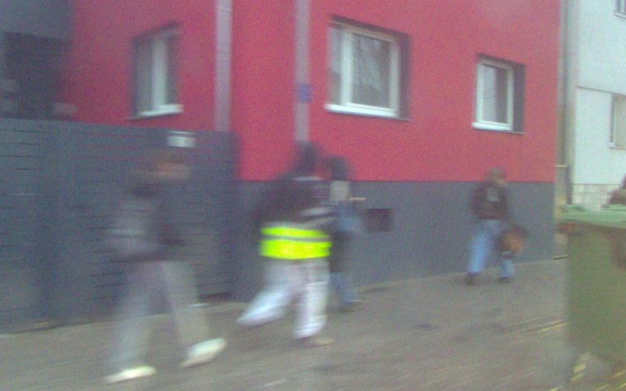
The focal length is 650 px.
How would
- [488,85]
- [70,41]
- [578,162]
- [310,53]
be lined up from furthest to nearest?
[578,162], [488,85], [70,41], [310,53]

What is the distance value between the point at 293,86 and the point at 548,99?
6.84 m

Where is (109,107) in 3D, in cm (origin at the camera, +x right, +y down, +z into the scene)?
(-330, -137, 1011)

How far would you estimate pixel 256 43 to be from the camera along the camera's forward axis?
732 cm

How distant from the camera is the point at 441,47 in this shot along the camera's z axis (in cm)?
1011

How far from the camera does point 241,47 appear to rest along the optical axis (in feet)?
24.1

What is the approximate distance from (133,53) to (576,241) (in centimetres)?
680

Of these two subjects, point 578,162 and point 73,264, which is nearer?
point 73,264

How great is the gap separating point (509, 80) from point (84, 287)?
914cm

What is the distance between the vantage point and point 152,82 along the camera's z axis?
31.9 ft

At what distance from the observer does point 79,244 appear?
19.5ft

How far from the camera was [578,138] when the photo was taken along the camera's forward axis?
45.9ft

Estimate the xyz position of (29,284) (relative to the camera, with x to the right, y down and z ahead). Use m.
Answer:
(-2.55, 0.78, 5.56)

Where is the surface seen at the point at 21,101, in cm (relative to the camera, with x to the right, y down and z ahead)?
(-544, -169, 1146)

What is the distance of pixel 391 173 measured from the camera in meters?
9.32

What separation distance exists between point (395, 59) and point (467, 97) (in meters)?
1.64

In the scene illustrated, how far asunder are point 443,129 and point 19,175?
6.66 metres

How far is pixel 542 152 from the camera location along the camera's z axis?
12.7m

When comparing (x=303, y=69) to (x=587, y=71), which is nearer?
(x=303, y=69)

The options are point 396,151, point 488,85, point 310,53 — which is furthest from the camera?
point 488,85

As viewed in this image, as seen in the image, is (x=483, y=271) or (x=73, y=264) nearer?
(x=73, y=264)

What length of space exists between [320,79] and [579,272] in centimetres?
397

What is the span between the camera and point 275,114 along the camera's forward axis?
763 cm
